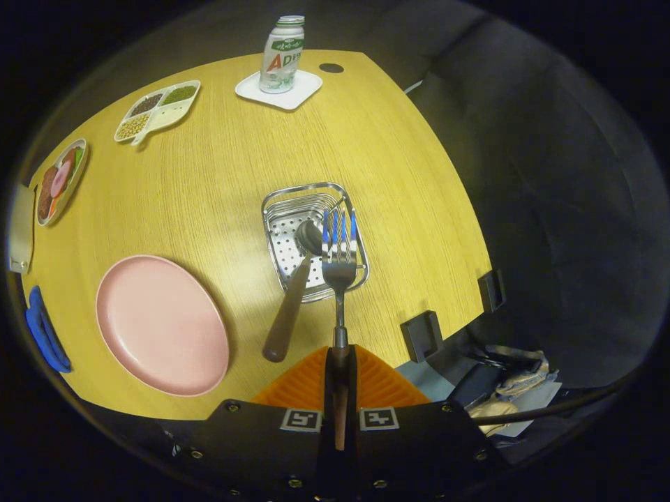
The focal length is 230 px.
1. Could you estimate how far the fork at (339, 257) is from the camera?
~16.2 centimetres
2. What is the distance between the camera and the yellow wood-grain tabletop at (227, 168)?
~26.9 centimetres
3. Which one is farther, camera-wise: point (495, 152) or point (253, 212)?
Point (495, 152)
4. Pick the farther one: point (181, 238) or point (375, 390).
Point (181, 238)
5. How far do you reckon the pink plate at (161, 324) is from the yellow wood-grain tabletop at (227, 168)?
~24.8 centimetres
6. Which one is deeper in the image, point (366, 377) or the pink plate at (161, 324)?
The pink plate at (161, 324)
7. What distance separates point (456, 233) from the camera?
~34.6 centimetres
